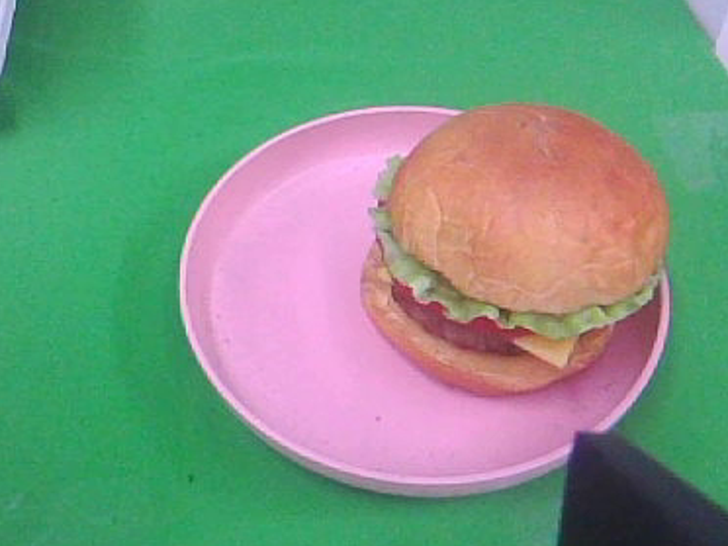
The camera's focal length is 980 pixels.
If I drew a straight line from the burger at (519, 245) to point (114, 94), how long would it be?

11.4 in.

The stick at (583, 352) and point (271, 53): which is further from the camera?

I'd need a view that shows the stick, and this one doesn't.

At which pixel can you see the pink plate, and how far away, in inches?

(286, 314), 17.4 in

